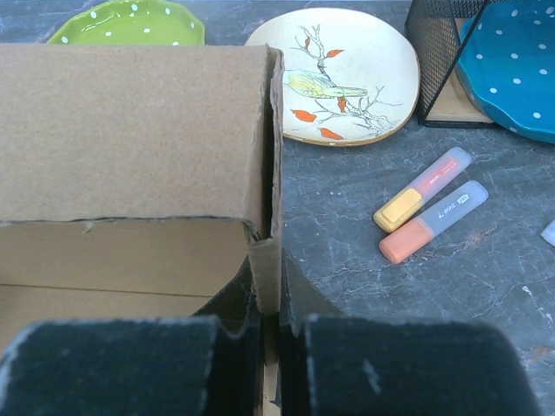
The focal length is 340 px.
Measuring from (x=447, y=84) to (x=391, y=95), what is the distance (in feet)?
0.208

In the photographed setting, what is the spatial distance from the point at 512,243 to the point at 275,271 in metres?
0.308

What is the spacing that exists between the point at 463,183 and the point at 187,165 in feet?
1.055

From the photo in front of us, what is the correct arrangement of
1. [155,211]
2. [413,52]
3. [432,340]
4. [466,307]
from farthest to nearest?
[413,52] → [466,307] → [155,211] → [432,340]

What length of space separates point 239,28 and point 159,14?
4.08 inches

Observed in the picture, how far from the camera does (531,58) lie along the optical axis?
14.31 inches

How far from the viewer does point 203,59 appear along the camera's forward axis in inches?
3.89

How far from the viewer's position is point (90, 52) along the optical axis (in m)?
0.102

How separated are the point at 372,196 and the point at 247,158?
269 mm

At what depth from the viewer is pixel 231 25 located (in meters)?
0.436

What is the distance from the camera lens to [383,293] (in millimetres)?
289

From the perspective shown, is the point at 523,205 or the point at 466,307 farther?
the point at 523,205

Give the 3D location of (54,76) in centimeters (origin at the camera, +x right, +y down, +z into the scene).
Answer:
(-6.3, -3.7, 9.5)

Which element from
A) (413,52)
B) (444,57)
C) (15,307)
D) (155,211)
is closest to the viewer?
(155,211)

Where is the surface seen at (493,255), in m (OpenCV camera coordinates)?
(0.191, 0.042, 0.300)

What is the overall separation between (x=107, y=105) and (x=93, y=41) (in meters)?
0.417

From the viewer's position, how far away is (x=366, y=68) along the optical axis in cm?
38.4

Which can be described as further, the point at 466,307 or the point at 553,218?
the point at 553,218

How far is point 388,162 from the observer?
0.343 metres

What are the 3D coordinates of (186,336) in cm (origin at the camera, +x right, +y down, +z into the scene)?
(-0.9, 1.2, 3.3)

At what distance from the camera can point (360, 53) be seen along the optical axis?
1.288ft

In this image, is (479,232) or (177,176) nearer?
(177,176)

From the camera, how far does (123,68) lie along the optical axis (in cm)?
9.6
